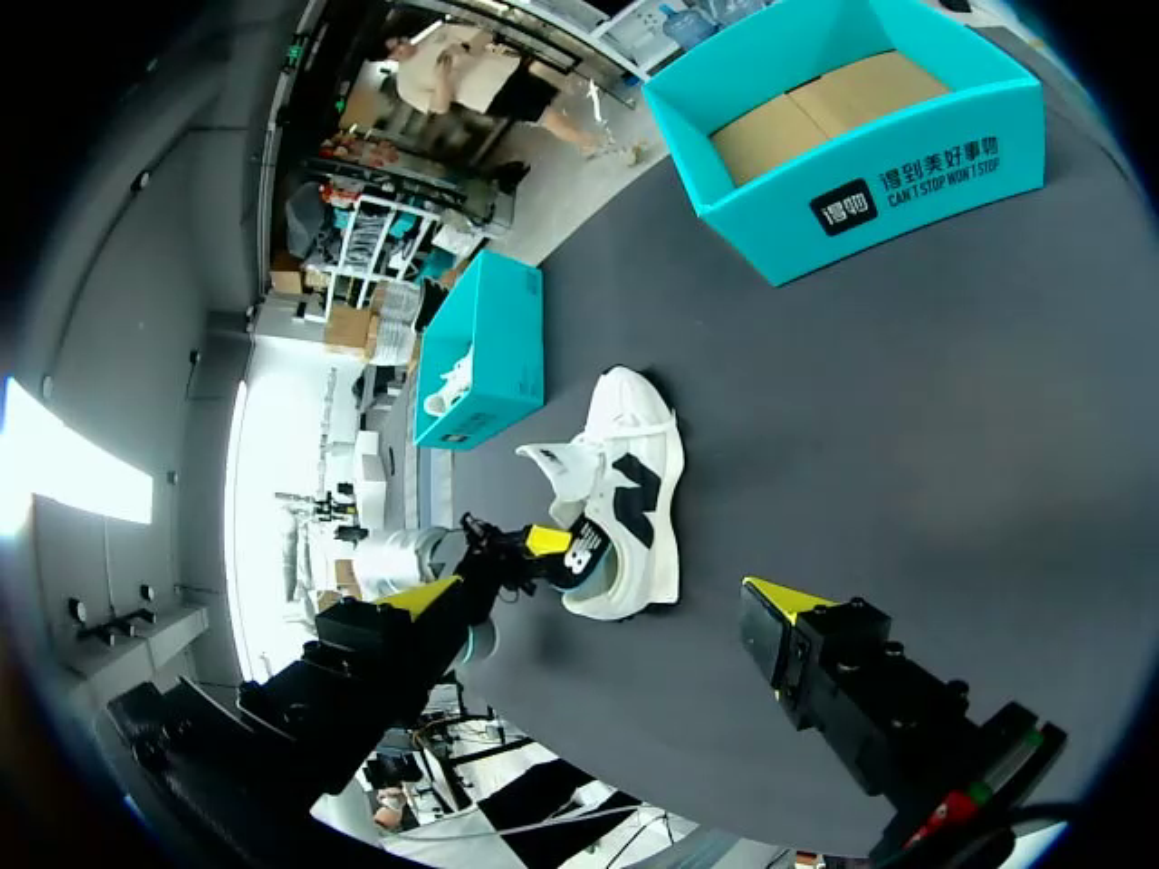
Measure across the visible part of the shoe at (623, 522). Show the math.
Physical size ≈ 23.1 cm
Opposite edges: (589, 411), (648, 603)
Size in the image = √((648 − 589)² + (603 − 411)²) = 201 px
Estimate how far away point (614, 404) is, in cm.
42.5
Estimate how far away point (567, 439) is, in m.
0.59
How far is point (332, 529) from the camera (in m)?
3.31
